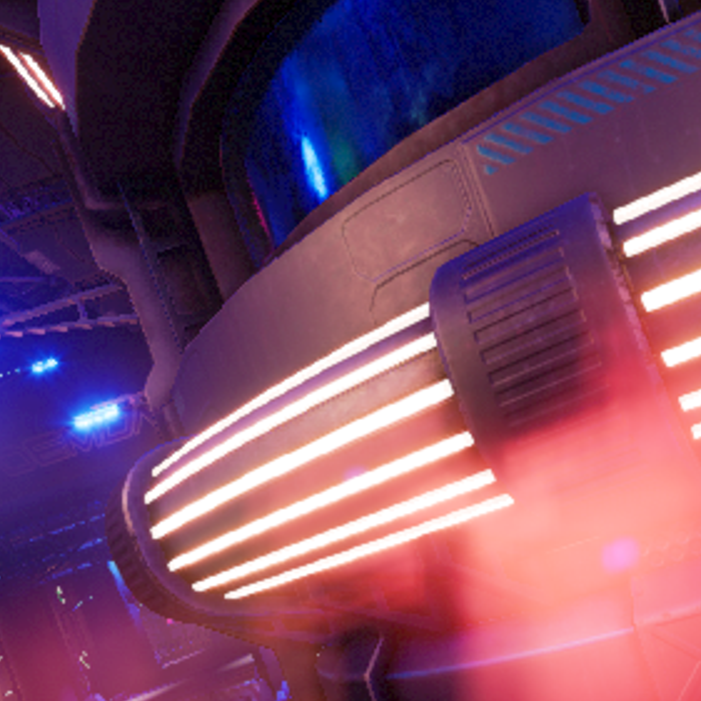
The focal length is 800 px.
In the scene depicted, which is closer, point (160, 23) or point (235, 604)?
point (235, 604)

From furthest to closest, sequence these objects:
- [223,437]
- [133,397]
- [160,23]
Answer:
[133,397] > [160,23] > [223,437]

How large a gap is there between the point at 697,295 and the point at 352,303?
5.42 ft

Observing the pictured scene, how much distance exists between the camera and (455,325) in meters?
2.35

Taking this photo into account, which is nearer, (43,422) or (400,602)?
(400,602)

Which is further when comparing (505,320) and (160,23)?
(160,23)

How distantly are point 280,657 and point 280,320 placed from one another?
304 cm

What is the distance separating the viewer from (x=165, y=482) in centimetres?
348

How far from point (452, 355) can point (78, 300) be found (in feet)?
26.5

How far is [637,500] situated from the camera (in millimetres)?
2485

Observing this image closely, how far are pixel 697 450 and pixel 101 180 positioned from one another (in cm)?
495

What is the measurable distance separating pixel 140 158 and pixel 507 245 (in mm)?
4143

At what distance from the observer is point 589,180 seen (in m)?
2.94

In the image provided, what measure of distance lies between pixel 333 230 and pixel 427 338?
3.88 ft

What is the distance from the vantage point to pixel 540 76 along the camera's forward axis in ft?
11.8

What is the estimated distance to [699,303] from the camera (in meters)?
2.12

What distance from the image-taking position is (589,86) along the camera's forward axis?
9.77 feet

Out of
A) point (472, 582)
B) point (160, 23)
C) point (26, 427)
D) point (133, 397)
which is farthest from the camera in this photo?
point (26, 427)

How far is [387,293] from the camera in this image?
3.37 m

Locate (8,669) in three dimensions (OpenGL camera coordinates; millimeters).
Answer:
(-15755, -15027, -37639)

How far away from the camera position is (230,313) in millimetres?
4111

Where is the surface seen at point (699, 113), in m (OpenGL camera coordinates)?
(1.22, 0.80, -2.83)

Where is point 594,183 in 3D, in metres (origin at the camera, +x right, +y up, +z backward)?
(0.89, 0.58, -2.93)
